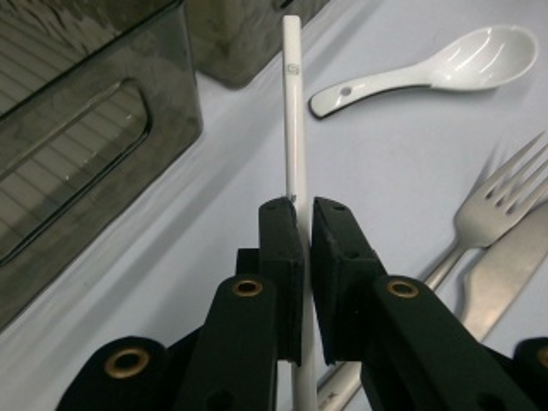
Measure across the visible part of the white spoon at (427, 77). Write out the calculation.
True span ≈ 13.4 cm
Edges: (316, 115), (535, 42)
Span in pixels = √((535 − 316)² + (115 − 42)²) = 231 px
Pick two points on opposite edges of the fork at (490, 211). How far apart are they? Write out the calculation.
True span ≈ 2.4 cm
Edges: (473, 193), (508, 230)
Span in pixels = √((508 − 473)² + (230 − 193)²) = 51 px
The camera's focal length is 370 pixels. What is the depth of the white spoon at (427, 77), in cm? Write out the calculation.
Distance = focal length × true span ÷ span in pixels = 370 × 13.4 ÷ 231 = 21.5 cm
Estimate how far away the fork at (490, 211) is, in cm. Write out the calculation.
Distance = focal length × true span ÷ span in pixels = 370 × 2.4 ÷ 51 = 17.4 cm
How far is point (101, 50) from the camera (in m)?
0.122
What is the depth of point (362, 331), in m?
0.077
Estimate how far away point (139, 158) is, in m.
0.166
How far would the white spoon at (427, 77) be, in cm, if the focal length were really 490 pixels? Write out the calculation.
Distance = focal length × true span ÷ span in pixels = 490 × 13.4 ÷ 231 = 28.4 cm
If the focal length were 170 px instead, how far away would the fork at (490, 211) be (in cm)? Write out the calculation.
Distance = focal length × true span ÷ span in pixels = 170 × 2.4 ÷ 51 = 8.0 cm
